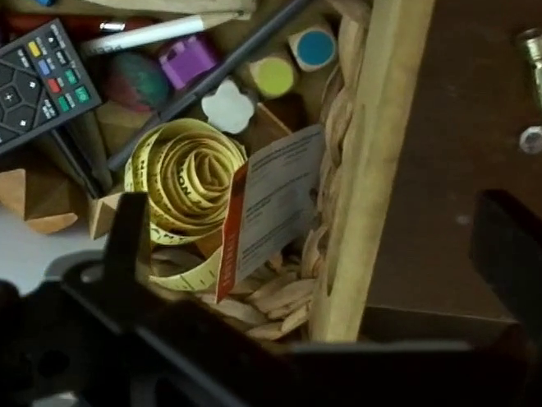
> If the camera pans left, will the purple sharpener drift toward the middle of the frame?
yes
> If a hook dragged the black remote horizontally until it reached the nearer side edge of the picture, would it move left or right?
left
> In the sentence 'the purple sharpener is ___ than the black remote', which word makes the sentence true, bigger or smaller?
smaller
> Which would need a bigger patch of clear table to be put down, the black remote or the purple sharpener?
the black remote
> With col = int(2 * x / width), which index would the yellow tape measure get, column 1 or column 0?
column 0
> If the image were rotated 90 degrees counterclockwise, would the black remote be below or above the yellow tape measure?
below
